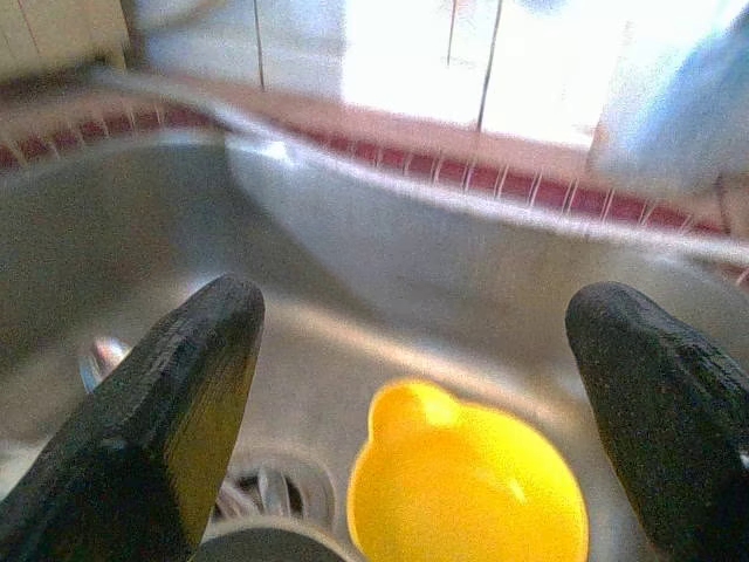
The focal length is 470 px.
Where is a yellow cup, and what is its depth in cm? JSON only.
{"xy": [468, 491], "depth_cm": 24.4}
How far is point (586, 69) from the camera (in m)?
0.284
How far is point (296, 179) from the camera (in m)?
0.311
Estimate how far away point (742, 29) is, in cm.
19.8
